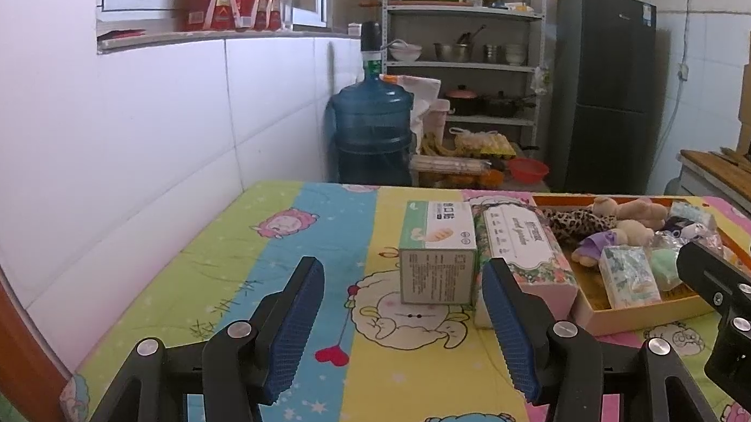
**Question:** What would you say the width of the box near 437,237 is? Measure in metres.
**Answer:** 0.063 m.

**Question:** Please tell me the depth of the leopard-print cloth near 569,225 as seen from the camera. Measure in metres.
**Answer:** 0.351 m.

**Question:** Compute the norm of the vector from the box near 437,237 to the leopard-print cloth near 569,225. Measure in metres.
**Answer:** 0.178 m.

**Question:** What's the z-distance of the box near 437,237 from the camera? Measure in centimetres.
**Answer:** 27.9 cm.

